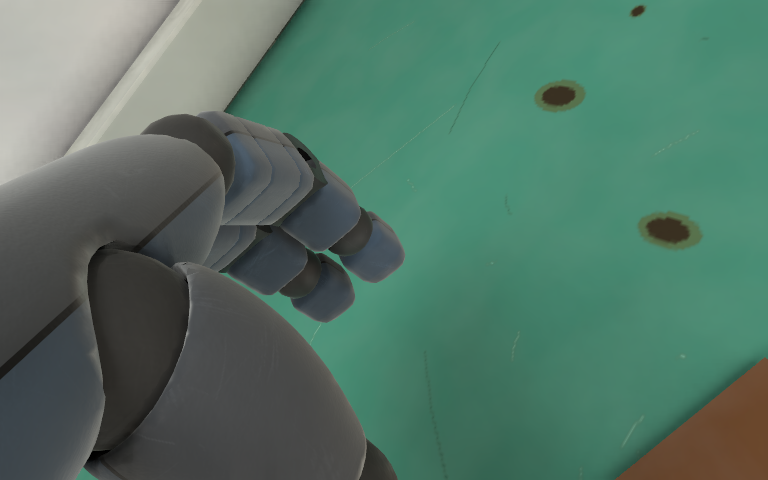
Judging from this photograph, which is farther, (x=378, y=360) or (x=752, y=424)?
(x=378, y=360)

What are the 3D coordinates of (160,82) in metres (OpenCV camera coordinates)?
(-0.211, -0.148, 0.605)

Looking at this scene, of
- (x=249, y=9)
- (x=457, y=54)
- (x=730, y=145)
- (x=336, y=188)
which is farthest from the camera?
(x=249, y=9)

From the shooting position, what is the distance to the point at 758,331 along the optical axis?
0.846 ft

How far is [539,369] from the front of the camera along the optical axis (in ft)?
1.01

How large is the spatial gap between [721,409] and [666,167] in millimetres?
129

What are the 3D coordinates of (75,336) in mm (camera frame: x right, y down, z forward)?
(-29, 9, 61)

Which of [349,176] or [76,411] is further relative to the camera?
[349,176]

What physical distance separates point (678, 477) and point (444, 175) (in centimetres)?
23.0

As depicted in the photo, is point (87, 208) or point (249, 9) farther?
point (249, 9)

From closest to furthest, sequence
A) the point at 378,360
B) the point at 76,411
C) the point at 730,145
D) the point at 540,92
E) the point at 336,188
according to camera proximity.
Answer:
the point at 76,411, the point at 336,188, the point at 730,145, the point at 378,360, the point at 540,92

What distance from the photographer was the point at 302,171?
0.14 meters

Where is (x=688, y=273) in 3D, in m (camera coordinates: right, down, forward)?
(0.136, 0.015, 0.286)

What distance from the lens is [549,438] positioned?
0.29 m

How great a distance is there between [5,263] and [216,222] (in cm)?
4.1

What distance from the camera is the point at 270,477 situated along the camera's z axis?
0.07 meters

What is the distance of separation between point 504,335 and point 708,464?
115 millimetres

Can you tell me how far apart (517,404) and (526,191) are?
0.405 ft

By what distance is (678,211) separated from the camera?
304 mm

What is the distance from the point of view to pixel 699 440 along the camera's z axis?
0.779 feet

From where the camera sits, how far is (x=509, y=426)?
30.2 cm

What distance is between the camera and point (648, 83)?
0.35 m
